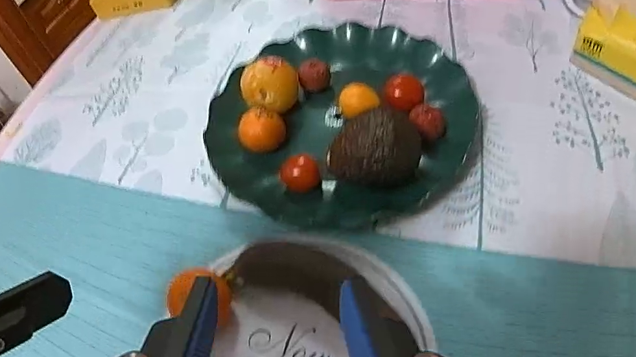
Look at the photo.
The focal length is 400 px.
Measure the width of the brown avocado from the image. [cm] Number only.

6

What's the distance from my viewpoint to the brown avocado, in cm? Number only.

26

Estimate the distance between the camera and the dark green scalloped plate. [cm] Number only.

39

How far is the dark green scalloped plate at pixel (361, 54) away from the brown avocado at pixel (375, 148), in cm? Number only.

17

